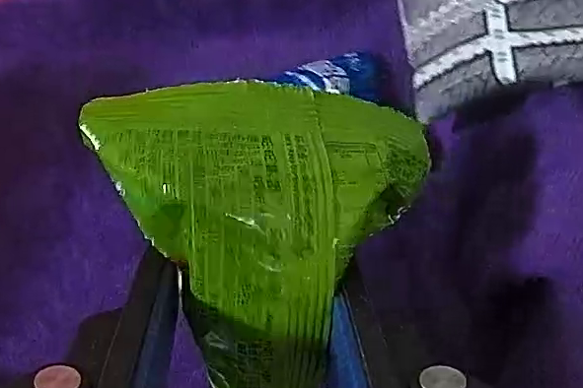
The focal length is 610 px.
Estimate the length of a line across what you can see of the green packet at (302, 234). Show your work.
True size: about 4.9 cm
Edges: (189, 292), (427, 171)
Size in the image = sqrt((427 - 189)^2 + (292 - 171)^2) = 267 px
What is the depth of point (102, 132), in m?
0.107
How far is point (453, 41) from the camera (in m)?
0.165
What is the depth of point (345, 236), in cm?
9.9
